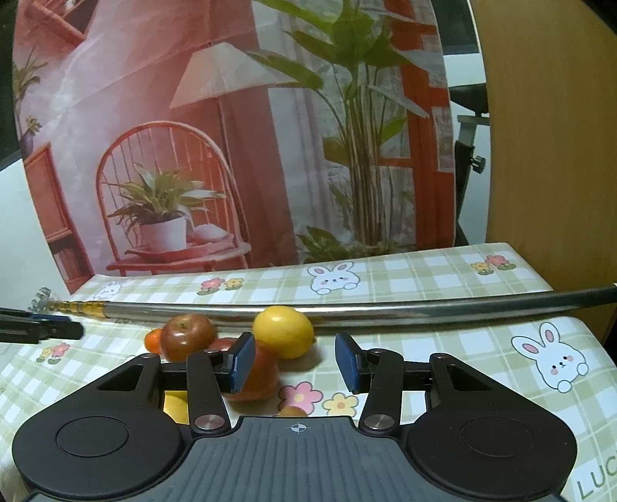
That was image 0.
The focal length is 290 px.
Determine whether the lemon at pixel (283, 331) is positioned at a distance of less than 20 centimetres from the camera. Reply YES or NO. NO.
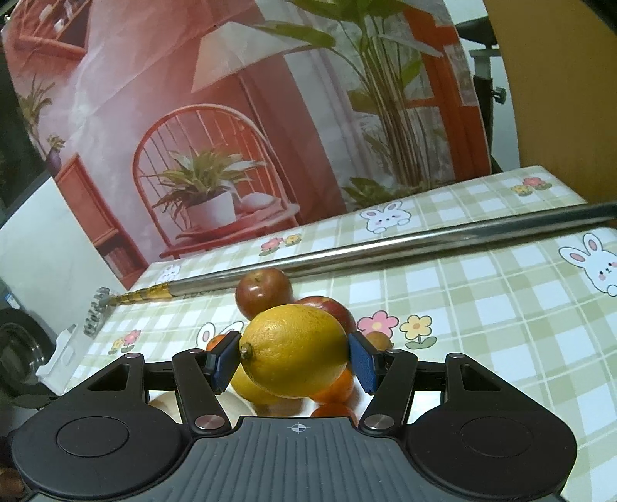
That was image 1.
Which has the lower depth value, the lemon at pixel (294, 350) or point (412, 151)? The lemon at pixel (294, 350).
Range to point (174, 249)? 83.7 centimetres.
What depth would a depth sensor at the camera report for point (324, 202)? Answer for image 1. 70.0 centimetres.
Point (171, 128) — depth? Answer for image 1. 60.5 centimetres.
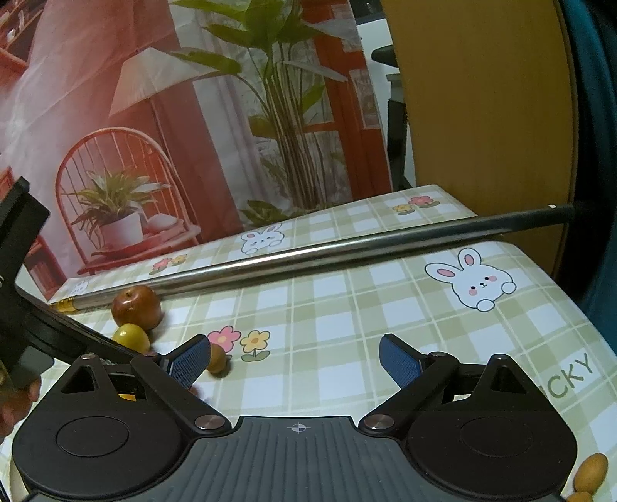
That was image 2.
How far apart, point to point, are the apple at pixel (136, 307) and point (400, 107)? 87.8 centimetres.
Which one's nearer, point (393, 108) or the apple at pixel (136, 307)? The apple at pixel (136, 307).
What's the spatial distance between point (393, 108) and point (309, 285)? 74.2 centimetres.
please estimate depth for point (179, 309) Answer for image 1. 45.6 centimetres.
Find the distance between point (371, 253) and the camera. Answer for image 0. 66.4 centimetres.
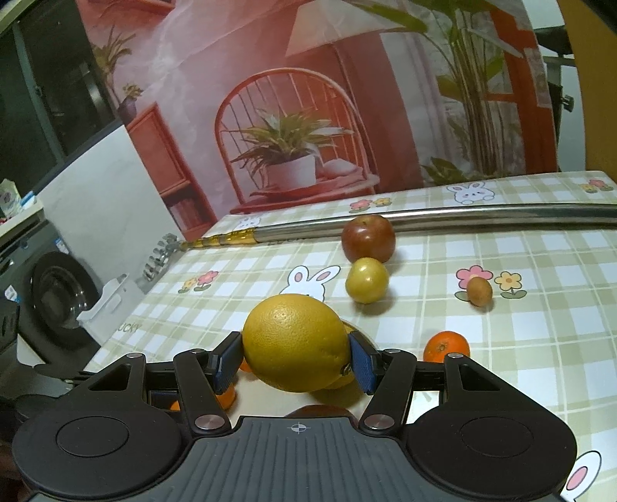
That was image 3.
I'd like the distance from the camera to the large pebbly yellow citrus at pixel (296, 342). 12.3 centimetres.
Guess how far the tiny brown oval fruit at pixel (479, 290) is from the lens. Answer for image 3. 22.7 centimetres.
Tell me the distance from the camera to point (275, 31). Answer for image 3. 51.1 centimetres.
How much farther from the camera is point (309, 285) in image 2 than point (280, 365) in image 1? 20.3 centimetres.
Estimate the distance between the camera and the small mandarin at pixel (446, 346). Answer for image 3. 18.9 centimetres.
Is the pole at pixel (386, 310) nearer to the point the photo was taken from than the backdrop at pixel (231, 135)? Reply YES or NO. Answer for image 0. YES.
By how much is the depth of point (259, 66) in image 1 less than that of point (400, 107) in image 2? 24.9 centimetres.
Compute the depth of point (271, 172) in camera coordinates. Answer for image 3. 77.8 centimetres.
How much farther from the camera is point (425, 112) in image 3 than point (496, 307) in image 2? 32.6 centimetres.
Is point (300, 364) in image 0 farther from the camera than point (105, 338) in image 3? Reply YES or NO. NO.
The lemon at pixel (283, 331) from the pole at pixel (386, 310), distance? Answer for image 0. 11.4 centimetres.
